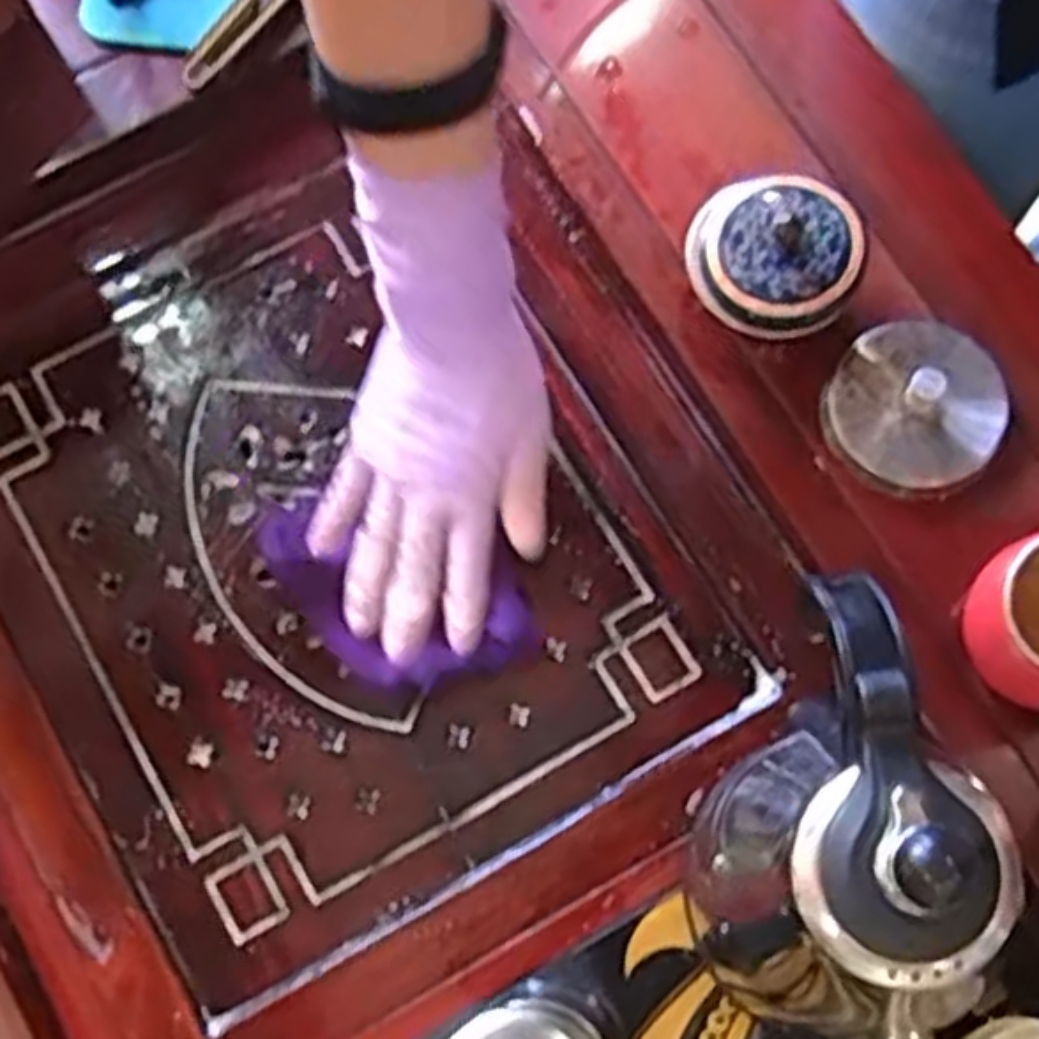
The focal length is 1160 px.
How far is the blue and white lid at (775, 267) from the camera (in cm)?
52.9
